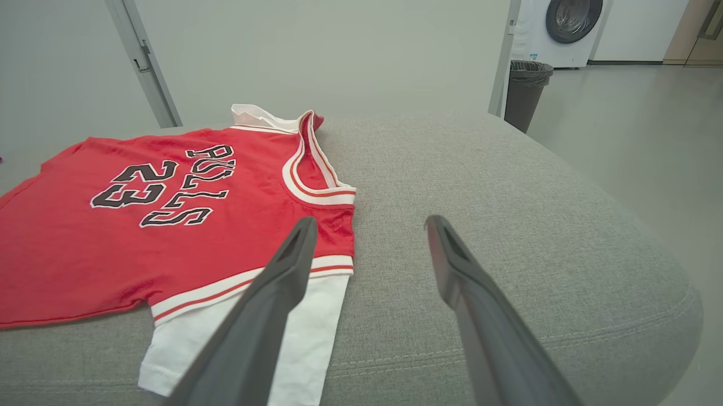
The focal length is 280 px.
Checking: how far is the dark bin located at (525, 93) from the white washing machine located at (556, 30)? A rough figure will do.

Around 2027 mm.

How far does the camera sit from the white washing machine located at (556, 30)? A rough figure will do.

2444 mm from the camera.

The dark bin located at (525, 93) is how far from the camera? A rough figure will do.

Roughly 1135 mm.

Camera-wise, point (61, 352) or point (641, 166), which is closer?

Point (61, 352), I think.

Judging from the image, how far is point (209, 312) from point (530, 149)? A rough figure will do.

That's roughly 434 mm.

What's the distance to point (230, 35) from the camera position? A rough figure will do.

About 689 mm from the camera.

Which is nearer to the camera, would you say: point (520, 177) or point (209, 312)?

It looks like point (209, 312) is nearer.

